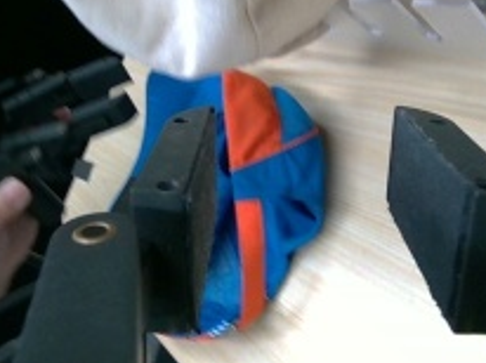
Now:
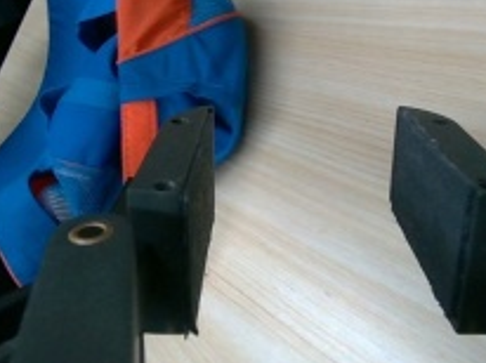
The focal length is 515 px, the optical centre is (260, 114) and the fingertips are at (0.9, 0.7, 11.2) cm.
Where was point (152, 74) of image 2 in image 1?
[256, 179]
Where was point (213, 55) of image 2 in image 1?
[301, 165]
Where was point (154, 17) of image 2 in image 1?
[255, 134]
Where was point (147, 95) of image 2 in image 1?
[253, 194]
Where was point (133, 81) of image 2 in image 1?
[242, 184]
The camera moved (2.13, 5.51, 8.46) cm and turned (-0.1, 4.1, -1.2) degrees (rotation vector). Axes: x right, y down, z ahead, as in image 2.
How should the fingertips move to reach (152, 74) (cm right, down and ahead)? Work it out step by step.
Same point in image 1: (256, 179)
Lens distortion: small
Without the rotation = (256, 179) rotated by (0.1, -4.1, 1.2) degrees = (218, 178)
Shift in y = 178 - 74 = 104 px
Pixels from centre = 178 - 114 = 64 px
Depth = (focal length * move down - pixels from centre * move ahead) / shift = (515 * 5.51 - 64 * 8.46) / 104 = (2837.65 - 541.44) / 104 = 2296.21 / 104 = 22.1 cm
Right of the camera = (x - centre x) * depth / focal length = (152 - 260) * 22.1 / 515 = -4.6 cm
Down from the camera = (y - centre y) * depth / focal length = (74 - 114) * 22.1 / 515 = -1.7 cm
Offset = (right, down, depth) - fingertips = (-4.6, -1.7, 22.1) - (0.9, 0.7, 11.2) = (-5.5, -2.4, 10.9) cm
Between the fingers? no
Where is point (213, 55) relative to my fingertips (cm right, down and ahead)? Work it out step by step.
Same point in image 1: (301, 165)
Lens distortion: small
Without the rotation = (301, 165) rotated by (0.1, -4.1, 1.2) degrees = (263, 164)
Shift in y = 164 - 55 = 109 px
Pixels from centre = 164 - 114 = 50 px
Depth = (focal length * move down - pixels from centre * move ahead) / shift = (515 * 5.51 - 50 * 8.46) / 109 = (2837.65 - 423) / 109 = 2414.65 / 109 = 22.2 cm
Right of the camera = (x - centre x) * depth / focal length = (213 - 260) * 22.2 / 515 = -2.0 cm
Down from the camera = (y - centre y) * depth / focal length = (55 - 114) * 22.2 / 515 = -2.5 cm
Offset = (right, down, depth) - fingertips = (-2.0, -2.5, 22.2) - (0.9, 0.7, 11.2) = (-2.9, -3.2, 11.0) cm
Between the fingers? no
